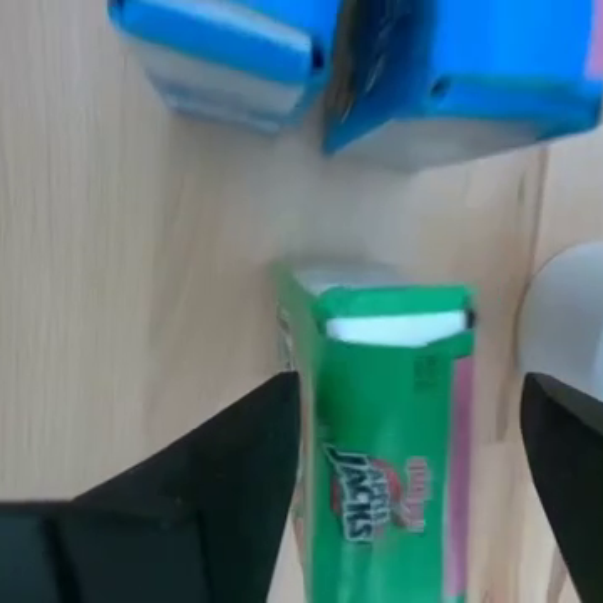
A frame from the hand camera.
range to the blue box near (231, 52): 4 inches
Cam view up-or-down from the tool axis for the blue box near (231, 52): up
lateral correction for the blue box near (231, 52): left
